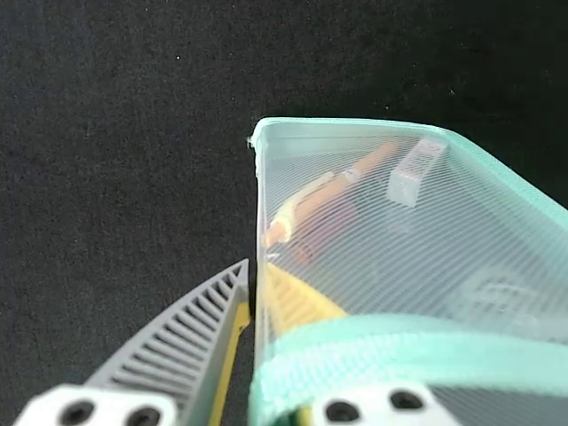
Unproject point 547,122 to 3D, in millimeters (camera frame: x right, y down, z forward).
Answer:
(168, -53, 248)

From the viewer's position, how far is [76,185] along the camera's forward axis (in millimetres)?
257

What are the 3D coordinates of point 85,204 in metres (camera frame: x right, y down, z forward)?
(-0.120, -0.002, 0.259)

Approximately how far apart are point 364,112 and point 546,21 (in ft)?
0.392

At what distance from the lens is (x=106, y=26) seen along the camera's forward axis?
0.793ft

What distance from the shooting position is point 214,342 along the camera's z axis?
0.323ft

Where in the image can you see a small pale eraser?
[415,174]

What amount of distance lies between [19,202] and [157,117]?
0.105 m

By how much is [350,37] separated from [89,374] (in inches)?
10.95

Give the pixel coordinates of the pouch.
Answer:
(417, 266)

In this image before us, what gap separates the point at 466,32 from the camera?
24.1 cm

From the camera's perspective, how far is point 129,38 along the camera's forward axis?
243mm

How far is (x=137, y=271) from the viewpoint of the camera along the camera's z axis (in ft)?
0.872

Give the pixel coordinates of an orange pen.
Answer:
(328, 186)

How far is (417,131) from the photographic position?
0.233m

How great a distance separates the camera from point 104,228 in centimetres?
26.1

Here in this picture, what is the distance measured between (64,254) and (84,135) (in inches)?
3.09
